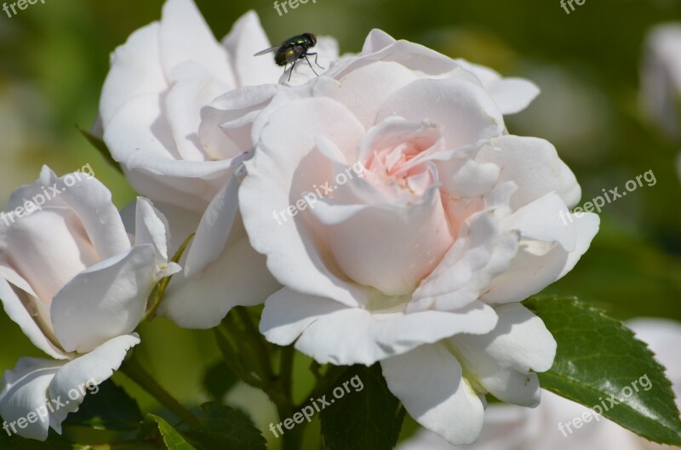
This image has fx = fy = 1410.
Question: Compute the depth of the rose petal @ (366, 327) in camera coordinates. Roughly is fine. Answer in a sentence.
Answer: The photo places the rose petal @ (366, 327) at a depth of 0.19 m.

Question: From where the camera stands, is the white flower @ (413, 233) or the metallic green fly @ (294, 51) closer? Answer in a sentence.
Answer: In the depth comparison of the white flower @ (413, 233) and the metallic green fly @ (294, 51), the closer one is the white flower.

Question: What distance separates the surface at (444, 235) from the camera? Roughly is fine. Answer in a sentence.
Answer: Looking through the camera, the surface at (444, 235) is about 0.20 m away.

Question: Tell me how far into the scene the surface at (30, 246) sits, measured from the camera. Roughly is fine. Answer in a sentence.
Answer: From the lens, the surface at (30, 246) is about 0.21 m away.

